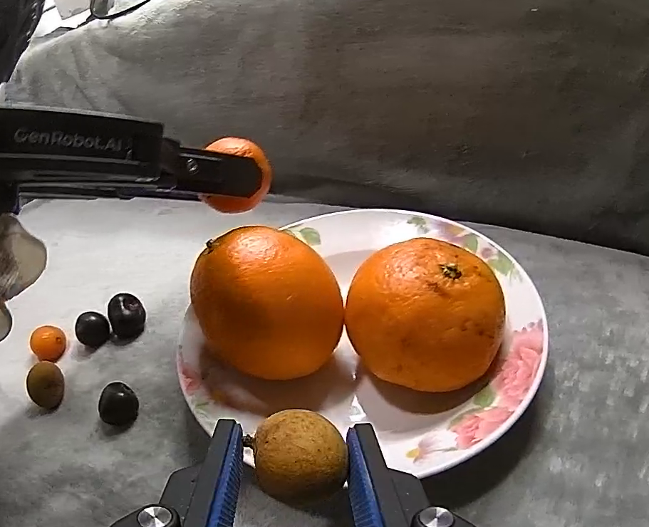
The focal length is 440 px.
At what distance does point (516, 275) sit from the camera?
214mm

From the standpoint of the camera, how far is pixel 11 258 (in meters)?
0.13

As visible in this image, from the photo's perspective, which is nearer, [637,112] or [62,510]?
[62,510]

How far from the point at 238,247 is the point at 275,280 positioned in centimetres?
2.2

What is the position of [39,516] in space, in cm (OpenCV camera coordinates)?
(-14.0, 12.1, 15.5)

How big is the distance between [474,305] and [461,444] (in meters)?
0.06

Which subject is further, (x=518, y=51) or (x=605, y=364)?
(x=518, y=51)

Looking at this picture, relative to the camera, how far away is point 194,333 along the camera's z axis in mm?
213

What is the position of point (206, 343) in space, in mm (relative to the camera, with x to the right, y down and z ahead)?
(-59, 40, 212)

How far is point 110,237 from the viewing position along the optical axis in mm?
369

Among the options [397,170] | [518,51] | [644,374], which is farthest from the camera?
[397,170]

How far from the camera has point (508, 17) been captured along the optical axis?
223 mm

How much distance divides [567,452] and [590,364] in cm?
5.7

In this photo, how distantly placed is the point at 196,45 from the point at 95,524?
1.089ft

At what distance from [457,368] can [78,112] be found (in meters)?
0.16

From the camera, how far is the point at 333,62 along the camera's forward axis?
0.28 metres

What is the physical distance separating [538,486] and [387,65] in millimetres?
256

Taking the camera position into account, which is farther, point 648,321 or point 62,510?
point 648,321

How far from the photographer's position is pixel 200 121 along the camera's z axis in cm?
35.3

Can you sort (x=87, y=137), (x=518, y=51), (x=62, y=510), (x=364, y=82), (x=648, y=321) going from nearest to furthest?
(x=87, y=137) < (x=62, y=510) < (x=648, y=321) < (x=518, y=51) < (x=364, y=82)

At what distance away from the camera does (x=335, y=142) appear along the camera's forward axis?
32.0 centimetres

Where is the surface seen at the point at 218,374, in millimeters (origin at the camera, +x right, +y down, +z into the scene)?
(-50, 52, 199)

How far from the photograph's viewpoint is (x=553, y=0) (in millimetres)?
204
